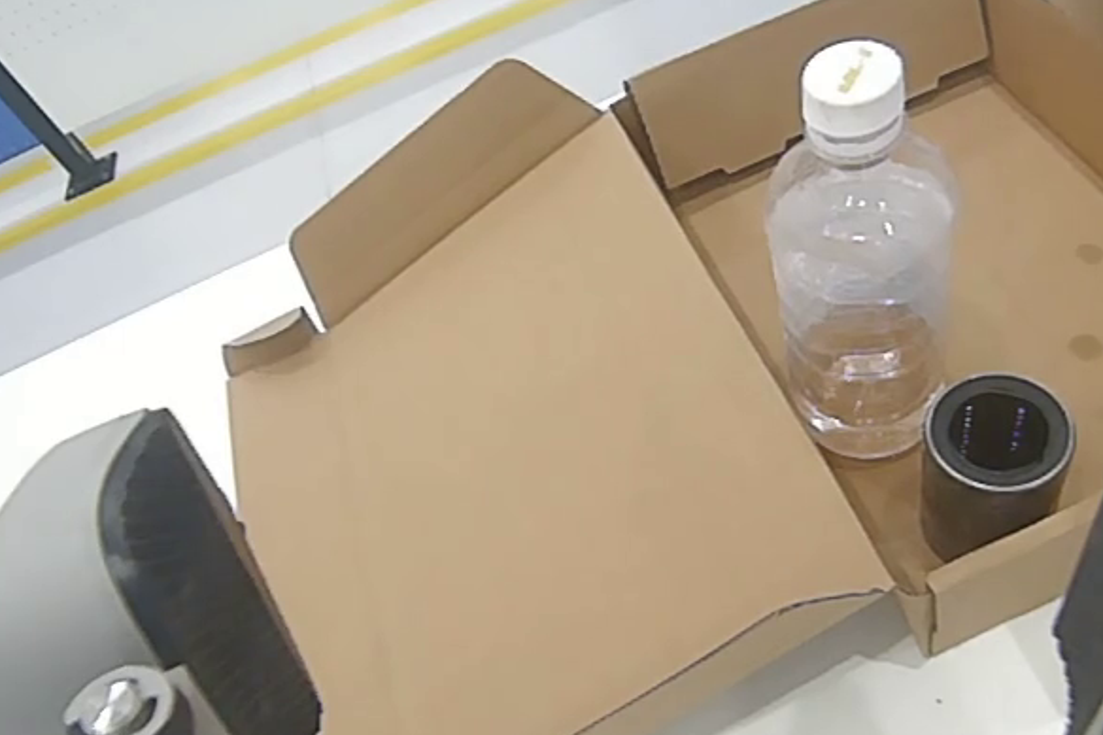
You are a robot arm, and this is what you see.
Which way, right or left, should you tell someone standing in front of the camera and facing it to turn so the black cylinder at (994, 437) is straight ahead?
Left

If you slide a card upward over the picture from the bottom, which of the black cylinder at (994, 437) or the bottle at (860, 222) disappears later?
The bottle

